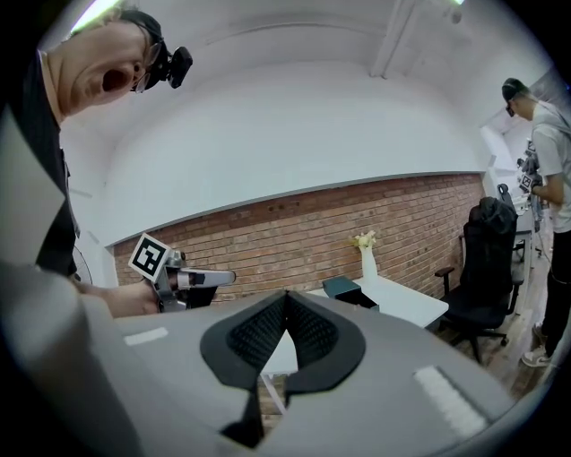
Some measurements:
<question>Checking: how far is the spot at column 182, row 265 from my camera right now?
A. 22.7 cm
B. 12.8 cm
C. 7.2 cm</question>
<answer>A.</answer>
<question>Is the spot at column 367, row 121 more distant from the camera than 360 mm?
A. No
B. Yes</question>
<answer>B.</answer>
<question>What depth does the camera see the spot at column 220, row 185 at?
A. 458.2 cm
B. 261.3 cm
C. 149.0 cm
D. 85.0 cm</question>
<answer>D.</answer>
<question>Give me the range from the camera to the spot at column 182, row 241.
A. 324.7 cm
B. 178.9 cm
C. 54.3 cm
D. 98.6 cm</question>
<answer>D.</answer>
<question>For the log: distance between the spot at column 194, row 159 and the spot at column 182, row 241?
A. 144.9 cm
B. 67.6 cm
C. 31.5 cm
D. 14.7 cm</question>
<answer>B.</answer>
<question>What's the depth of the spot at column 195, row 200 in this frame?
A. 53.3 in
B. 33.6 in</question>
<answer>B.</answer>
